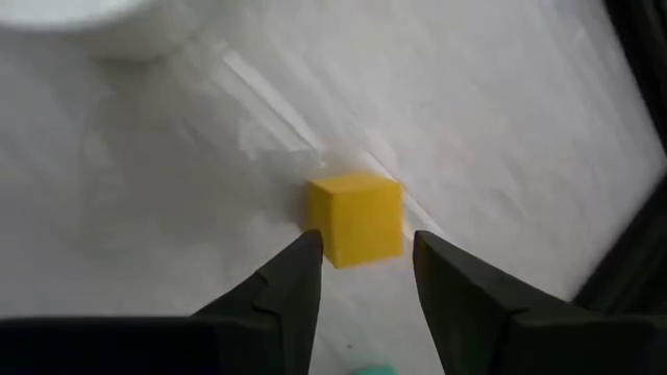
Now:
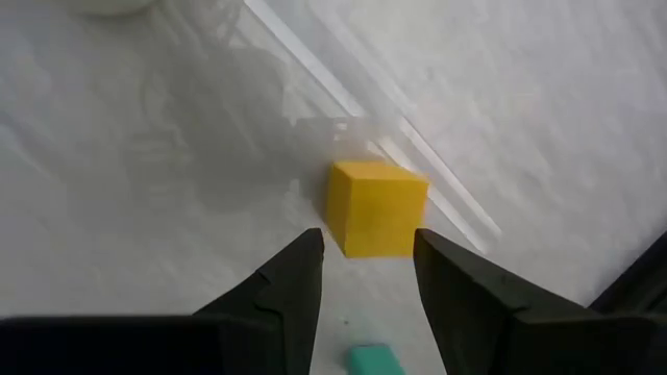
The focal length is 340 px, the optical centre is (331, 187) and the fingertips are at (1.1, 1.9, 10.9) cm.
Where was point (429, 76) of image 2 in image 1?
[396, 106]
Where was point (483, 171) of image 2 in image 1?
[451, 186]
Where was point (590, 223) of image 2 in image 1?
[553, 234]
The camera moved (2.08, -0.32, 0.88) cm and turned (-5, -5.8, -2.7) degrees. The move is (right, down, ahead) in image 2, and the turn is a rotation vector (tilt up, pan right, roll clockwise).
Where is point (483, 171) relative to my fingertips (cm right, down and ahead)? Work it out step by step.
Same point in image 1: (451, 186)
Lens distortion: small
With the camera's turn undone = (451, 186) rotated by (5, 5.8, 2.7) degrees = (492, 162)
Shift in x = 492 − 483 = 9 px, too small to triangulate
Estimated depth ≈ 16.9 cm
Right of the camera = (x − centre x) × depth / focal length = (483 − 331) × 16.9 / 340 = 7.6 cm
Down from the camera = (y − centre y) × depth / focal length = (171 − 187) × 16.9 / 340 = -0.8 cm
From the fingertips = (right, down, depth) − fingertips = (7.6, -0.8, 16.9) − (1.1, 1.9, 10.9) = (6.5, -2.7, 6.0) cm
Would the fingertips close on that exact spot? no
